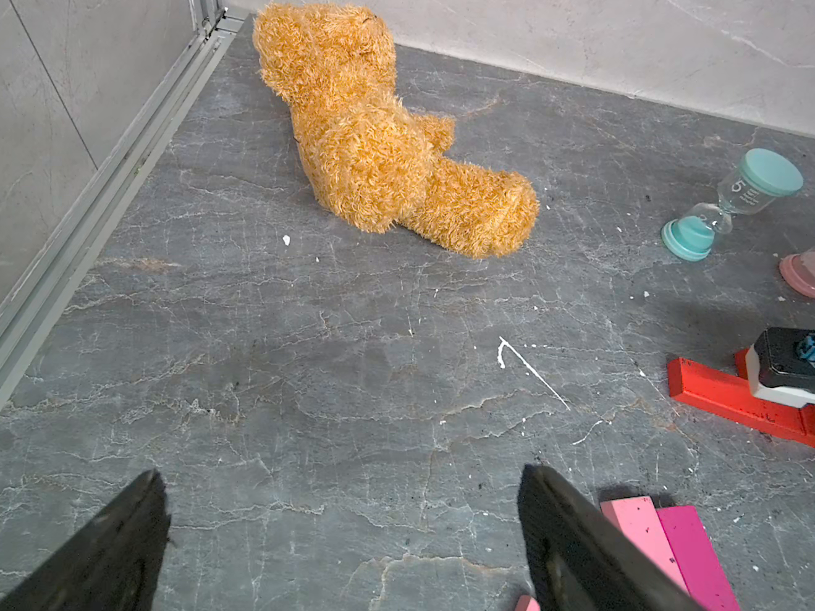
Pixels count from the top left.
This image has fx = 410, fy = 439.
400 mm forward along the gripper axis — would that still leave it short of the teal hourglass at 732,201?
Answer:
no
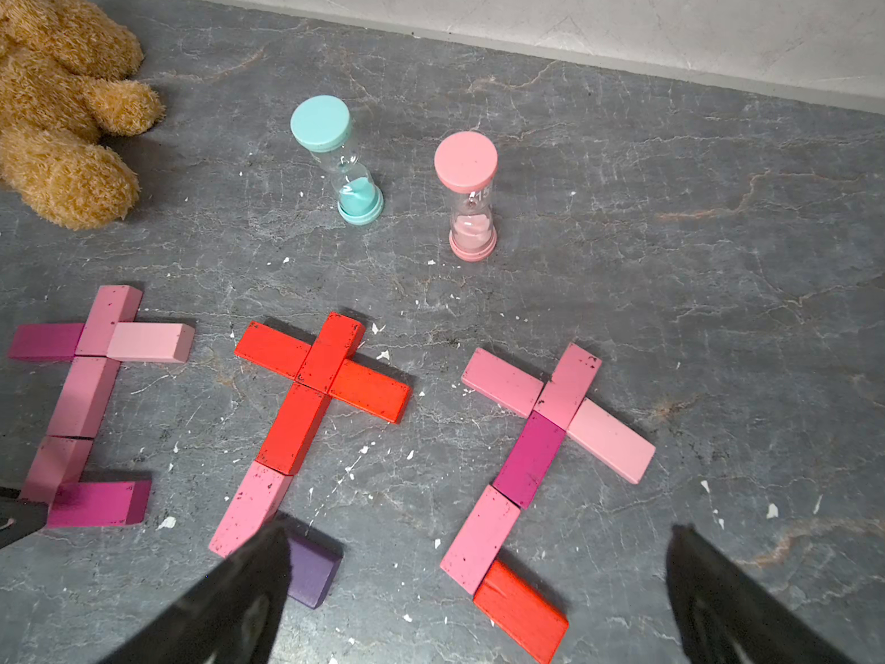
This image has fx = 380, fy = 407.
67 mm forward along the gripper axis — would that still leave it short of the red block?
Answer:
yes
